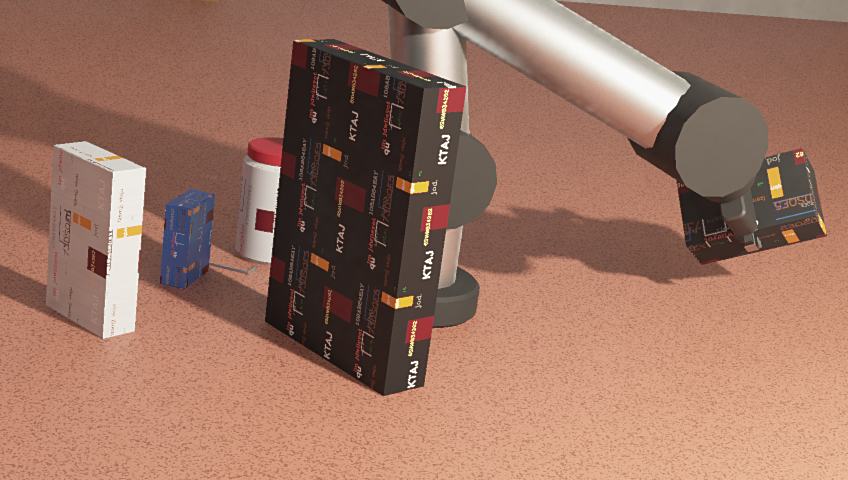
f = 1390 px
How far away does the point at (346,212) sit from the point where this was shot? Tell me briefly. Depth: 1.30 metres.
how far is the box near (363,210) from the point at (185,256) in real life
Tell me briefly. Looks like 0.28 metres.
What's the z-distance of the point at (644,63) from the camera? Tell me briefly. Around 1.38 metres.
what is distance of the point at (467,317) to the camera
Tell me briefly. The camera is 1.49 metres from the point at (467,317).
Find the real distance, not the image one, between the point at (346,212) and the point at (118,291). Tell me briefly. Around 0.23 metres.
